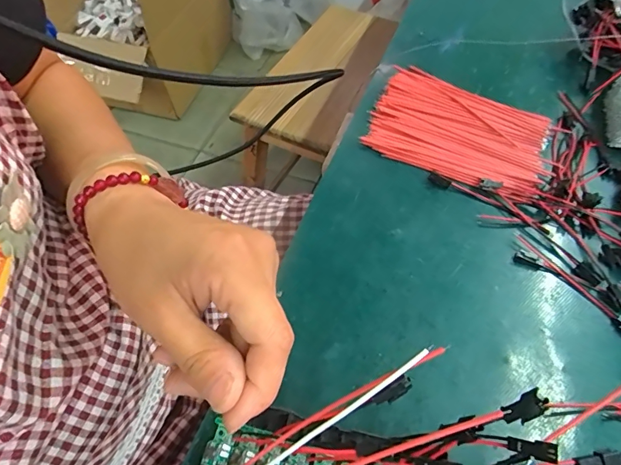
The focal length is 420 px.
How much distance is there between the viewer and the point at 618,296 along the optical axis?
0.289 metres

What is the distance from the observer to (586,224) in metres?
0.318

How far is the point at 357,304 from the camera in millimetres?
299

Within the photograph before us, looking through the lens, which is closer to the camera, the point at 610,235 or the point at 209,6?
the point at 610,235

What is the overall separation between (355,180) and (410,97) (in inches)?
4.04

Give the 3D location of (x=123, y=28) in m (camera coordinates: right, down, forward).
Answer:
(-0.543, -0.592, 1.231)

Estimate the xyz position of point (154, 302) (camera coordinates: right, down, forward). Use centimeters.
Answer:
(-6.5, 2.9, 17.7)

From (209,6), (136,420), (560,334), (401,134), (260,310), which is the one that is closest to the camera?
(260,310)

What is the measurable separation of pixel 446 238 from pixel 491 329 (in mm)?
74

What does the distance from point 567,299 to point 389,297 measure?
0.125 m

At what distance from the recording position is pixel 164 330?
176mm

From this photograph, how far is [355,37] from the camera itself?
886 mm

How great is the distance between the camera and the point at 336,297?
1.001 feet

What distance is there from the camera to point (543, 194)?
1.099 ft

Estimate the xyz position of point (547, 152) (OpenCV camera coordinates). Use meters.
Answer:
(0.197, -0.066, 0.354)

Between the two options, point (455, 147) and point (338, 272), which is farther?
point (455, 147)

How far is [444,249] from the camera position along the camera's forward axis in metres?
0.321

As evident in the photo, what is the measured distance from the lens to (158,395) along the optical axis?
351 millimetres

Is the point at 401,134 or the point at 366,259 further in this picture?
the point at 401,134

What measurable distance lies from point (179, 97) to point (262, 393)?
1385mm

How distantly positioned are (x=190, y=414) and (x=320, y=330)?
0.551ft

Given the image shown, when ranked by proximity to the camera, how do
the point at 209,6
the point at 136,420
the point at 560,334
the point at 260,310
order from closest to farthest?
the point at 260,310 < the point at 560,334 < the point at 136,420 < the point at 209,6

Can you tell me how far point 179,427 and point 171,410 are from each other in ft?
0.072
